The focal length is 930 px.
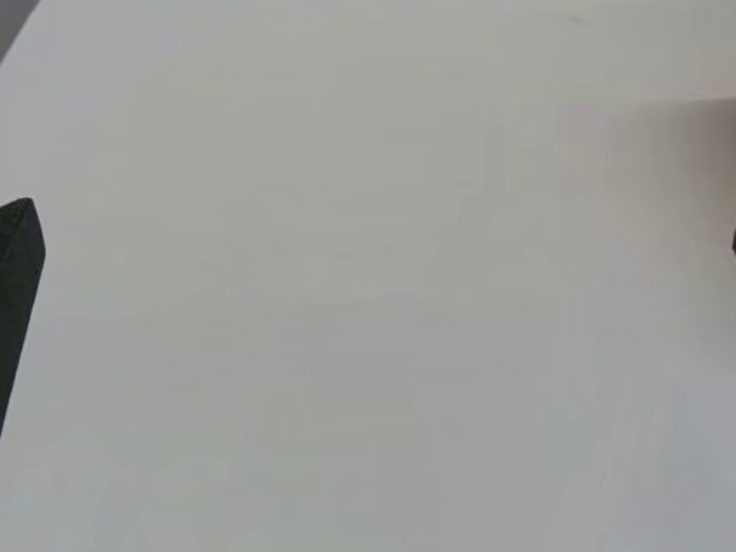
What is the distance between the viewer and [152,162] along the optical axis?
1.617ft

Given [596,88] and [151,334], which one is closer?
[151,334]

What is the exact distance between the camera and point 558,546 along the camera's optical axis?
12.41 inches

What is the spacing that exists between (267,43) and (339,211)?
0.600ft

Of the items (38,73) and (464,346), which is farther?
(38,73)

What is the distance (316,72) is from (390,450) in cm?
28.5

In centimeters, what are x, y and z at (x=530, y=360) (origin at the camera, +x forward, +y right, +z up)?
(37.9, 6.5, -3.4)

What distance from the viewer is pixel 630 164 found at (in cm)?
47.9

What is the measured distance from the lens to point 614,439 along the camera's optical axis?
348mm

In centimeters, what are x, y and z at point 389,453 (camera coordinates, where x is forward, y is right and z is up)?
(34.6, 0.8, -6.6)

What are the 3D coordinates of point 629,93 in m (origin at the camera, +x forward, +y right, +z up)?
(0.528, 0.147, 0.103)

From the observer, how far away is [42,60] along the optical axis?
1.911ft

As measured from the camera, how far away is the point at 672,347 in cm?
38.3

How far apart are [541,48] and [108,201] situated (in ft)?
0.911

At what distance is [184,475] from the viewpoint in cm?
34.2

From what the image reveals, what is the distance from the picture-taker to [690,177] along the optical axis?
0.468 metres

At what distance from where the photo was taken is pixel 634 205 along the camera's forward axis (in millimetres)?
452

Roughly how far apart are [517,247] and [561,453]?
118mm

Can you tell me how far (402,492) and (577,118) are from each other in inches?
10.29

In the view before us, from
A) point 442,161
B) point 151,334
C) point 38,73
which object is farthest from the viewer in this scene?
point 38,73

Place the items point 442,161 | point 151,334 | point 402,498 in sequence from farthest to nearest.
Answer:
1. point 442,161
2. point 151,334
3. point 402,498

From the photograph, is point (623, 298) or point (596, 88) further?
point (596, 88)

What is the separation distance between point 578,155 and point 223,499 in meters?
0.264
